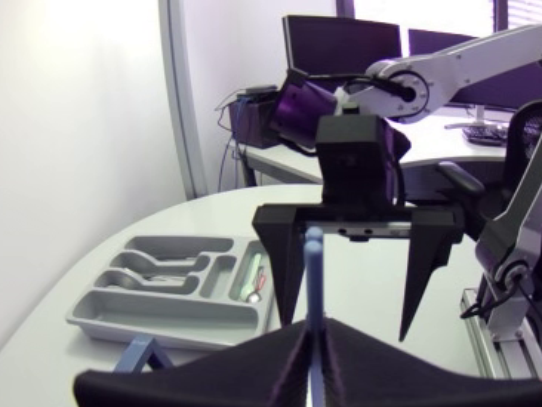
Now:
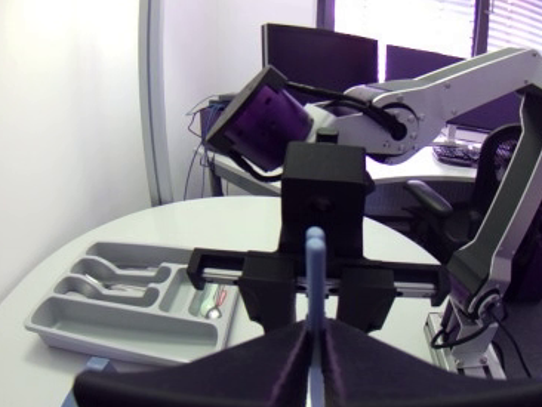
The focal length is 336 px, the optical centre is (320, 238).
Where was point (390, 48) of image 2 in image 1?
[412, 32]
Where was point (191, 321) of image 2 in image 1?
[232, 306]
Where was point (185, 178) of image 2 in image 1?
[219, 172]
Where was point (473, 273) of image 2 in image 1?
[501, 241]
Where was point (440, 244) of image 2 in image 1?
[473, 223]
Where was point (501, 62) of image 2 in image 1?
[515, 36]
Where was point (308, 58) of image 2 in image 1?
[331, 46]
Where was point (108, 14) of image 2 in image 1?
[129, 17]
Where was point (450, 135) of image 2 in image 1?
[479, 116]
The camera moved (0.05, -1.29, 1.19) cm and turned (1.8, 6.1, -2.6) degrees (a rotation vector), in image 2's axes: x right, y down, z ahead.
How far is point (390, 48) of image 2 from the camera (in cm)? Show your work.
Same point in image 1: (412, 32)
Lens distortion: too large to triangulate
Depth ~ 142.2 cm
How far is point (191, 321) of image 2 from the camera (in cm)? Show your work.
Same point in image 1: (232, 306)
Lens distortion: too large to triangulate
Depth ~ 46.9 cm
